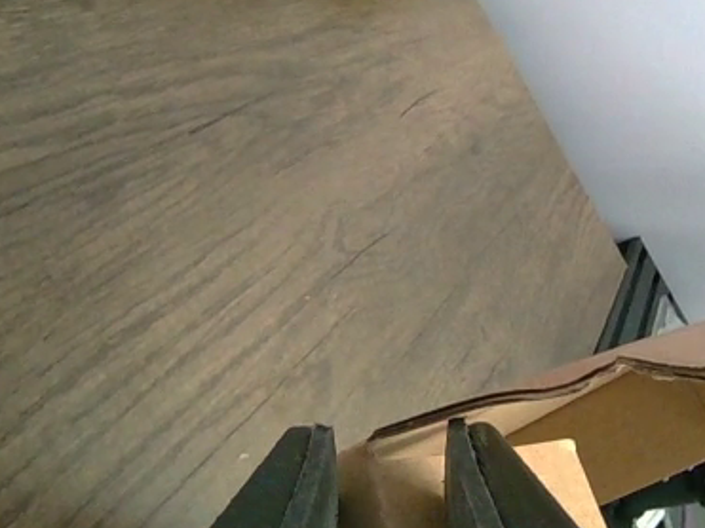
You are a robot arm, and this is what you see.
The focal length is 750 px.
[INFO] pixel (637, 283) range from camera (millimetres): 735
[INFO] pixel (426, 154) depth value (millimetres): 524
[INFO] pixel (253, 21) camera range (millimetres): 430
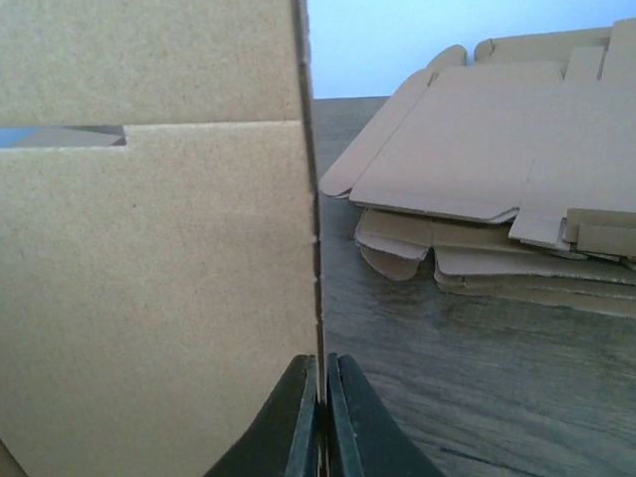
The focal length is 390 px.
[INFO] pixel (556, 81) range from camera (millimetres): 374
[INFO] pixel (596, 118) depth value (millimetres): 316
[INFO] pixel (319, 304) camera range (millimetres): 94
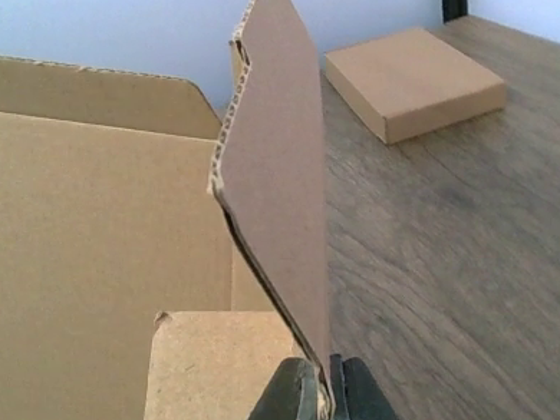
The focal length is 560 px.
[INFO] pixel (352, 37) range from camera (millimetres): 810
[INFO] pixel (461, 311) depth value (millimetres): 373
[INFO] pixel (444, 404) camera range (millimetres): 323
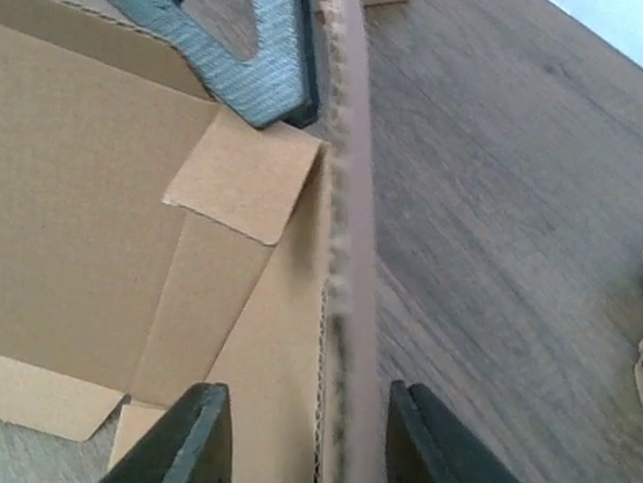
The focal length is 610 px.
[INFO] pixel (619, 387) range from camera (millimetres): 357
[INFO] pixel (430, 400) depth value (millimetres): 87
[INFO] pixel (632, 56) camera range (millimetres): 607
